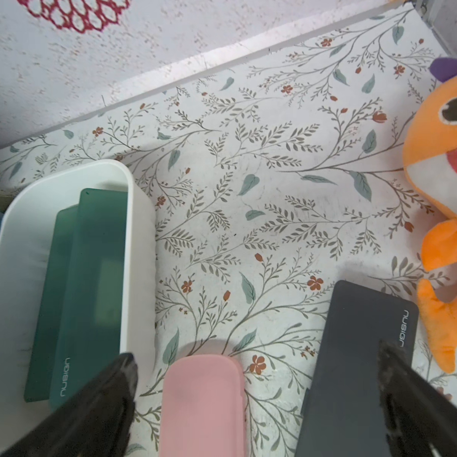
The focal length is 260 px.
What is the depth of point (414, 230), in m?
0.256
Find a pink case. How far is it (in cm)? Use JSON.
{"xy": [203, 417], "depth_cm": 23.3}
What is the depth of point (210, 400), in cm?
23.6
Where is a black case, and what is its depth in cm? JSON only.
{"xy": [342, 429], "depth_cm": 19.8}
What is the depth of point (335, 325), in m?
0.221
